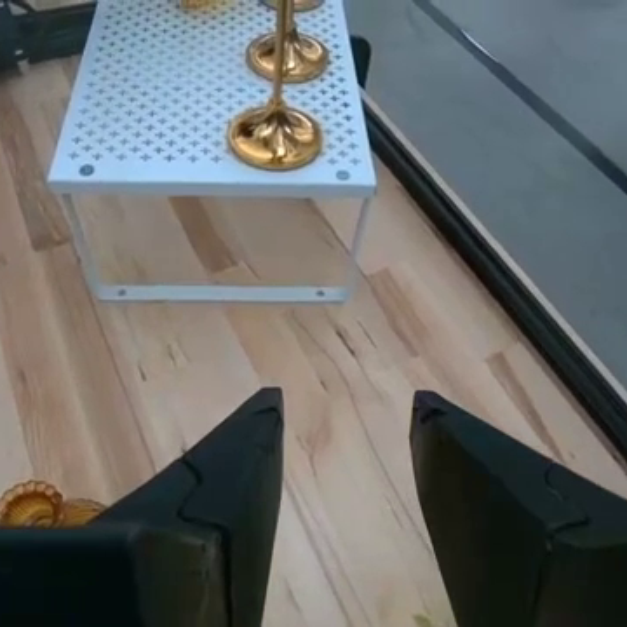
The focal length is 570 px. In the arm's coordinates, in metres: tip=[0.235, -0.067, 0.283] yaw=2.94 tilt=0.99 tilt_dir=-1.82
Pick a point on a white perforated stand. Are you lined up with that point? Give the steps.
White perforated stand: pixel (164, 86)
Spot straight below the gripper: below the image
Gap right in the image ~ -0.100 m
Gap up in the image ~ 0.347 m
Image right, in the arm's axes = (cos(yaw), sin(yaw)) = (cos(2.94), sin(2.94)) = (-0.980, 0.200)
Image up, in the arm's axes = (-sin(yaw), cos(yaw)) = (-0.200, -0.980)
Move = gap right * image right + gap up * image up = -0.100 * (-0.980, 0.200) + 0.347 * (-0.200, -0.980) = (0.029, -0.360) m
New position = tip + move = (0.235, -0.067) + (0.029, -0.360) = (0.264, -0.427) m
Length of the move = sqrt(0.029**2 + (-0.360)**2) = 0.361 m
Lined up (within 0.02 m)? 0.361 >= 0.02, so no
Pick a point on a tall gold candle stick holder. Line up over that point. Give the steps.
Tall gold candle stick holder: pixel (303, 63)
Spot straight below the gripper: below the image
Gap right in the image ~ 0.007 m
Gap up in the image ~ 0.375 m
Image right, in the arm's axes = (cos(yaw), sin(yaw)) = (cos(2.94), sin(2.94)) = (-0.980, 0.200)
Image up, in the arm's axes = (-sin(yaw), cos(yaw)) = (-0.200, -0.980)
Move = gap right * image right + gap up * image up = 0.007 * (-0.980, 0.200) + 0.375 * (-0.200, -0.980) = (-0.082, -0.366) m
New position = tip + move = (0.235, -0.067) + (-0.082, -0.366) = (0.153, -0.433) m
Length of the move = sqrt((-0.082)**2 + (-0.366)**2) = 0.375 m
Lined up before the move (within 0.02 m)? 0.375 >= 0.02, so no
